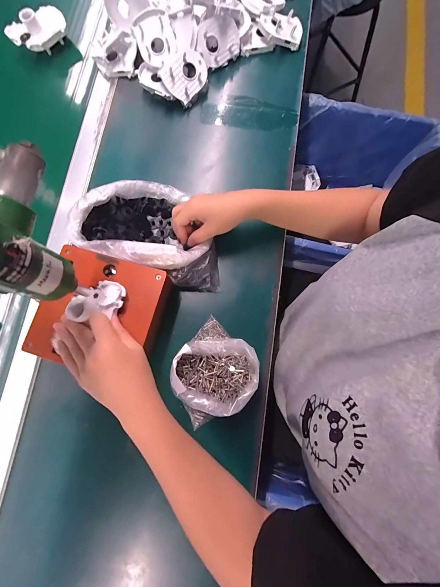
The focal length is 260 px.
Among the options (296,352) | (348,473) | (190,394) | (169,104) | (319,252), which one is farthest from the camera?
(319,252)

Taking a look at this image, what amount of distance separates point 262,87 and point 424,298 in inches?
18.88

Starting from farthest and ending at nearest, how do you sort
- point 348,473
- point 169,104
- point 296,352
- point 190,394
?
point 169,104
point 296,352
point 190,394
point 348,473

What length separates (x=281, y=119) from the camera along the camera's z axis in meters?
0.47

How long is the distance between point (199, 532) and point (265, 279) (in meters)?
0.32

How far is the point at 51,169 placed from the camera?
108.4 cm

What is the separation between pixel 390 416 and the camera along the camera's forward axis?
218 mm

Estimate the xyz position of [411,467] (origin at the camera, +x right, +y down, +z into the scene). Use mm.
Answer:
(145, 132, 195)

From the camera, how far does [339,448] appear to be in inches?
9.44

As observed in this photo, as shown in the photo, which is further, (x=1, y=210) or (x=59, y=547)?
(x=59, y=547)

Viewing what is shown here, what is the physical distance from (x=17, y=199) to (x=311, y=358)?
13.82 inches

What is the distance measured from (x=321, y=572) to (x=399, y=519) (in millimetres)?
100

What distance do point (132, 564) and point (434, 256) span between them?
1.666ft

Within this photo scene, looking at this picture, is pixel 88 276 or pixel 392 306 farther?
pixel 88 276

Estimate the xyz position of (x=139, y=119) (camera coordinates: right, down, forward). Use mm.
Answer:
(-147, -321, 475)

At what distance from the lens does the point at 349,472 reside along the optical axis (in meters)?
0.23

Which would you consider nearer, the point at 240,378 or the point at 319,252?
the point at 240,378

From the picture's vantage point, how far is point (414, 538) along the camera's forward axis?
0.582ft

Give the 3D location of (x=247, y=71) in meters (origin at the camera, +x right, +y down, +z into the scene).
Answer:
(0.052, -0.426, 0.495)

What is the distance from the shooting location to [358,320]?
26.0 centimetres

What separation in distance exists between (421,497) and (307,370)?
0.17 meters

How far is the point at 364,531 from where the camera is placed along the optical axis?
8.01 inches

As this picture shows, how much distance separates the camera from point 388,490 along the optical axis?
201 millimetres
